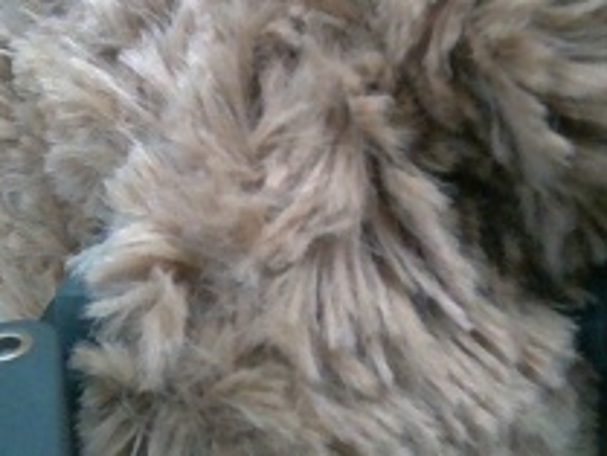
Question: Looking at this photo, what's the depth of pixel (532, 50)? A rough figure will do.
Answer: 6 centimetres

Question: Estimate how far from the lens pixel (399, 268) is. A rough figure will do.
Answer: 7 centimetres

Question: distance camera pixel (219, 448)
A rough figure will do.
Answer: 7 centimetres

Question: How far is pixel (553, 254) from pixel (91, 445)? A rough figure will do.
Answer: 6 centimetres

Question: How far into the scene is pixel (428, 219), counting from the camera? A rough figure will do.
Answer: 7 centimetres

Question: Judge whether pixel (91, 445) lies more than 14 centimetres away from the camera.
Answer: no

